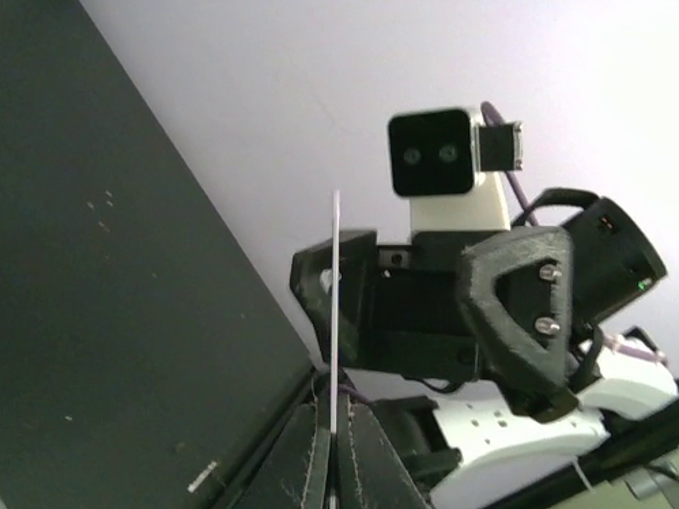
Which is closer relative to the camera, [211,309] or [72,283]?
[72,283]

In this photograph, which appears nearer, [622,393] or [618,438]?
[622,393]

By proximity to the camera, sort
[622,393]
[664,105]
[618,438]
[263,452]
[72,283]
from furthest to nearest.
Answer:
[664,105] → [618,438] → [263,452] → [622,393] → [72,283]

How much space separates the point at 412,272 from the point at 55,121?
422mm

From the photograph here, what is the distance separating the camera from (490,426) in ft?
1.553

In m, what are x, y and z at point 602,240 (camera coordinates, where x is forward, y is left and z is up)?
(0.288, -0.141, 0.008)

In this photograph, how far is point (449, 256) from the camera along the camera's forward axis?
24.5cm

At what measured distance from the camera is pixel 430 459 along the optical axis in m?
0.424

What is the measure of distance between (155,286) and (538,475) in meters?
0.587

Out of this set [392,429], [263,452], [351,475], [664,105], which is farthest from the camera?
[664,105]

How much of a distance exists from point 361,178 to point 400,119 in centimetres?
49.7

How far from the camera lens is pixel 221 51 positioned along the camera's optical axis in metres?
0.769

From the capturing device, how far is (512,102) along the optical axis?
69.8cm

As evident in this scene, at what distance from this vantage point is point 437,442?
44.1 cm

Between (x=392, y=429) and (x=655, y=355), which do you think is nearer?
(x=392, y=429)

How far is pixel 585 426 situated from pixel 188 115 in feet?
2.140

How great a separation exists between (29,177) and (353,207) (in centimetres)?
42.9

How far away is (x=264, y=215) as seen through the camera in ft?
2.568

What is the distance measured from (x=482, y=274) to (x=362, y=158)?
599 millimetres

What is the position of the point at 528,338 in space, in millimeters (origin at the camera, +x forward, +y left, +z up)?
(188, -66, -29)

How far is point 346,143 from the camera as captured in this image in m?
0.750

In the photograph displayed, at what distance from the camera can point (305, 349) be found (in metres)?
0.724

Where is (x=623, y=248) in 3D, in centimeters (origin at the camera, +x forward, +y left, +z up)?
(28.2, -14.9, 0.3)
